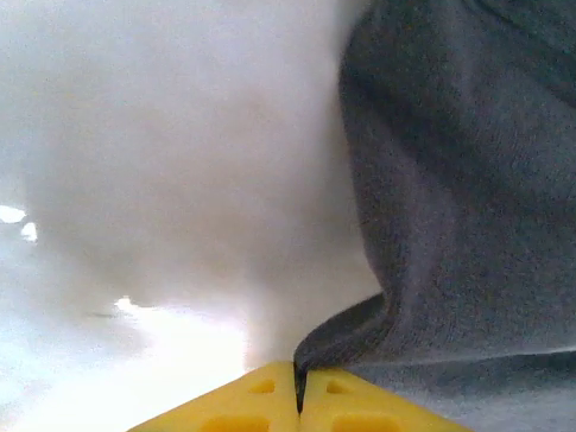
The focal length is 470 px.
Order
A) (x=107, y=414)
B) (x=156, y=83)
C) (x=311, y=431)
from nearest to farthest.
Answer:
1. (x=311, y=431)
2. (x=156, y=83)
3. (x=107, y=414)

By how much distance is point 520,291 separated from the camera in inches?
5.23

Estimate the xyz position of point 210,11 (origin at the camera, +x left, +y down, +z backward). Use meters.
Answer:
(0.015, -0.040, -0.092)

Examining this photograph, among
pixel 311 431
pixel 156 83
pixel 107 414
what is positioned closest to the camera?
pixel 311 431

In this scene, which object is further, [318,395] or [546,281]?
[546,281]

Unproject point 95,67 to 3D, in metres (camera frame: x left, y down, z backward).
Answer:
(0.037, -0.028, -0.089)

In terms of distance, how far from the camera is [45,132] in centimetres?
9.1

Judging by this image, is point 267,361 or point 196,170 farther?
point 267,361

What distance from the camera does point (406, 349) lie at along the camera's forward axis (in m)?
0.121

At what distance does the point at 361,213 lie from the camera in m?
0.114

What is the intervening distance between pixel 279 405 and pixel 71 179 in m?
0.061

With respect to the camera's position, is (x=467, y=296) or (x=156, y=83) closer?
(x=156, y=83)

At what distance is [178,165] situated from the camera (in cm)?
10.0

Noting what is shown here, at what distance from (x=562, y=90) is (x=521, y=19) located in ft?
0.077

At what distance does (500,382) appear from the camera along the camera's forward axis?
0.146m

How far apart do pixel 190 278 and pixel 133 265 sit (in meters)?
0.013

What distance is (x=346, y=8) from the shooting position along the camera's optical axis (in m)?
0.098

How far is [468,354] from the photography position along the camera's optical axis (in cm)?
13.2

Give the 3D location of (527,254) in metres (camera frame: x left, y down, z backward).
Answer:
(-0.069, 0.011, -0.132)

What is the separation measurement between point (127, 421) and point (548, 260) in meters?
0.124

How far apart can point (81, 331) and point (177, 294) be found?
0.023 meters

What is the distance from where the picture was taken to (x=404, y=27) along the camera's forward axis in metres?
0.101
